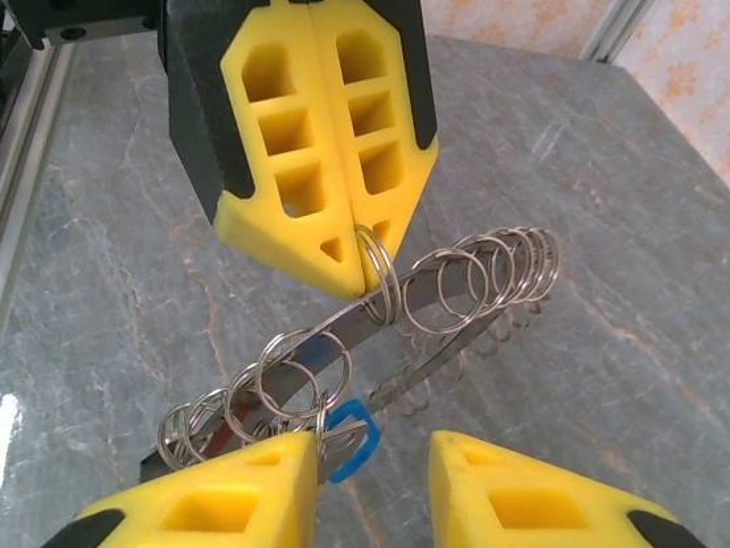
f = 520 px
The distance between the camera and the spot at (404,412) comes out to 31.7 centimetres.
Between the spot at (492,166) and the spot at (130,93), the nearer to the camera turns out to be the spot at (130,93).
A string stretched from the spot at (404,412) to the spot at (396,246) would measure 21.6 centimetres.
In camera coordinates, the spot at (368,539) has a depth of 26.9 centimetres.
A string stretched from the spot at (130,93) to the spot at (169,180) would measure 11.1 centimetres.
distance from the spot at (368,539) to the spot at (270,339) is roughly 12.7 centimetres
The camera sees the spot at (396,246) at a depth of 12.2 centimetres.
